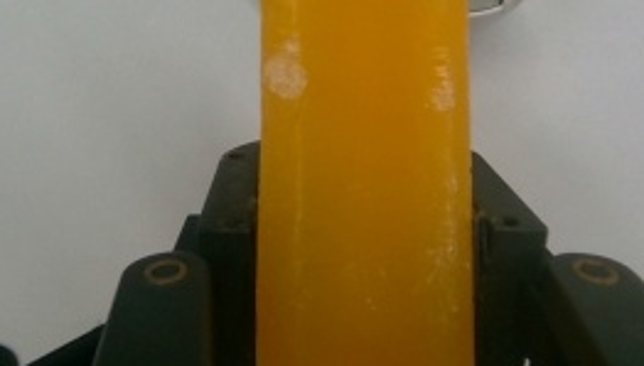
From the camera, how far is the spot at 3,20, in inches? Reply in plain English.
Its depth is about 9.0 inches.
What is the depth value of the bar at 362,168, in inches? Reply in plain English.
It's roughly 2.9 inches from the lens.
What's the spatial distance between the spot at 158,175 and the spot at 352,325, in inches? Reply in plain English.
Just about 6.4 inches.
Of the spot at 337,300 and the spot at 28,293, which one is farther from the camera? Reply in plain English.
The more distant is the spot at 28,293.
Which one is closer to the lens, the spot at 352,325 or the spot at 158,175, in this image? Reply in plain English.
the spot at 352,325
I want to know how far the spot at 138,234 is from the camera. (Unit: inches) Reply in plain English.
Somewhere near 8.3 inches.
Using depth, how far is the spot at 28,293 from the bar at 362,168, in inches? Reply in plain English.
About 7.2 inches, straight-line.
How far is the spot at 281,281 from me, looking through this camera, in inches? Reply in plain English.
Its depth is about 2.9 inches.
